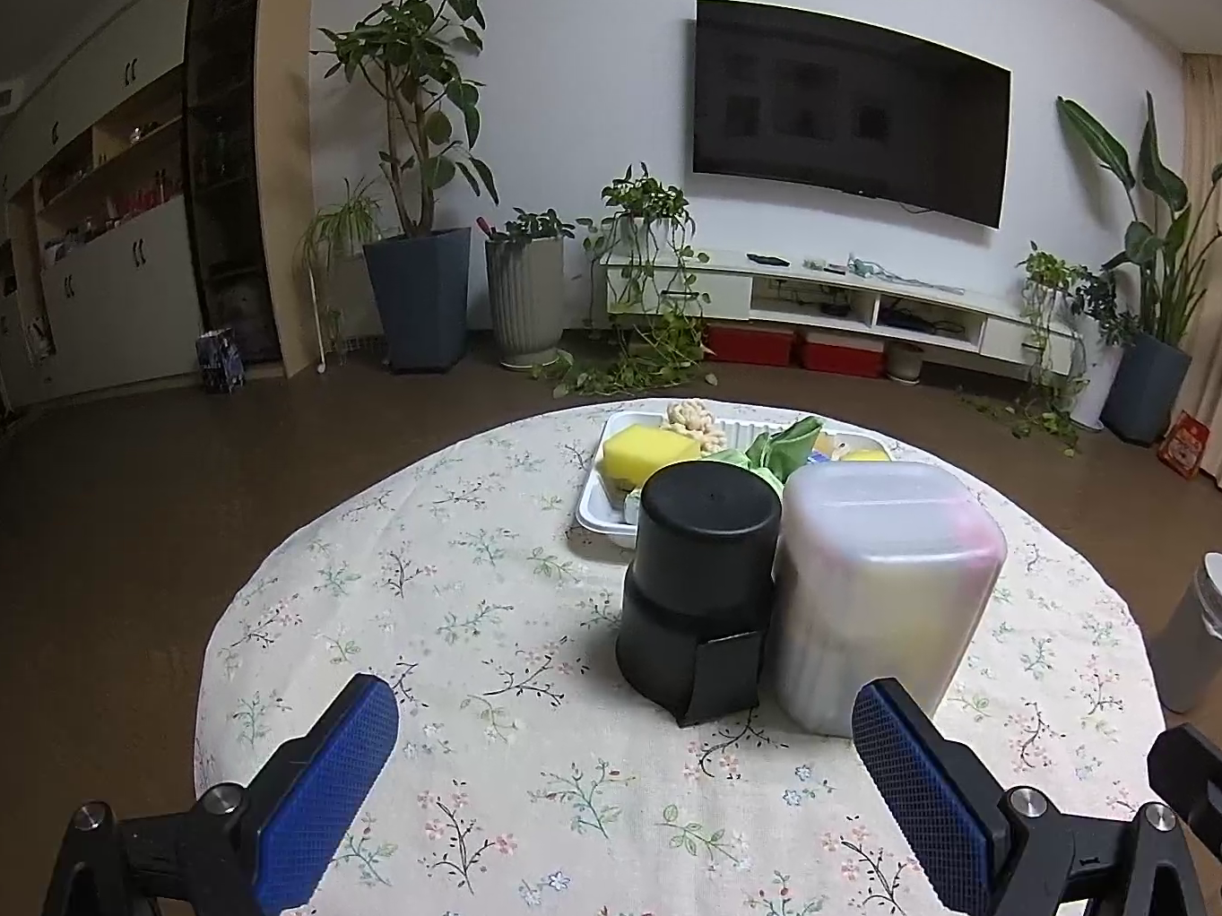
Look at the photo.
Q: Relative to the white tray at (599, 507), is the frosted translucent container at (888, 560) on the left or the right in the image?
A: right
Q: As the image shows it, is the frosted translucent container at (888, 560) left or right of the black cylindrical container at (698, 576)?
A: right
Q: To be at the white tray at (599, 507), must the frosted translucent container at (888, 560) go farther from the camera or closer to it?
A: farther
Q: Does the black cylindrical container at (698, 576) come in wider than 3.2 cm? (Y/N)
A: Y
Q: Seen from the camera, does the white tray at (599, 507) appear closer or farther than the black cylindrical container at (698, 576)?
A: farther
